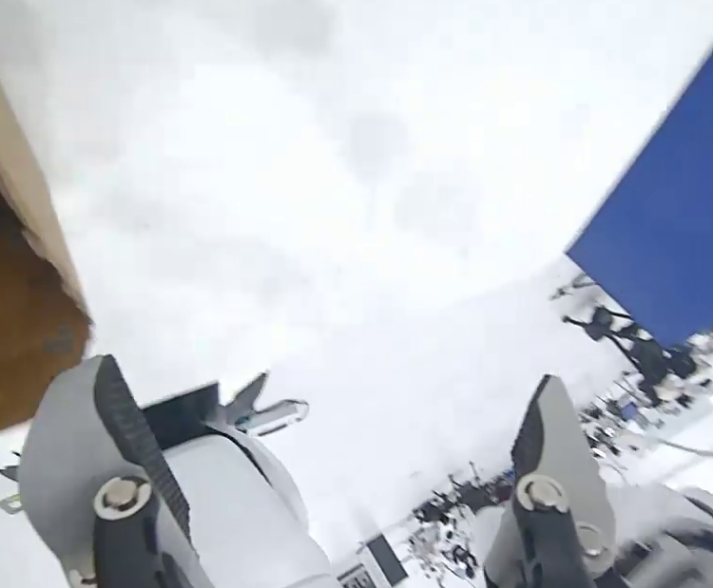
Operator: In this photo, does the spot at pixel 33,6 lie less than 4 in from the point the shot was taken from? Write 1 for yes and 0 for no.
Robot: 0
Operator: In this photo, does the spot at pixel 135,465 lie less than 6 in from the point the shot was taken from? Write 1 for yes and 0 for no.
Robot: 1
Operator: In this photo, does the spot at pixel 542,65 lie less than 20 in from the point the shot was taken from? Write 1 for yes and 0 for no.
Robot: 1
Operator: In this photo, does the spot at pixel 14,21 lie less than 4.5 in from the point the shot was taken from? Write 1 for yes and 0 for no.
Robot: 0
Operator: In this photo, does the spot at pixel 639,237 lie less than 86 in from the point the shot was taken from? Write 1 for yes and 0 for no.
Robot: 1
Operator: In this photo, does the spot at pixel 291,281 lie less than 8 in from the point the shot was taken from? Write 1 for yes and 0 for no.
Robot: 0
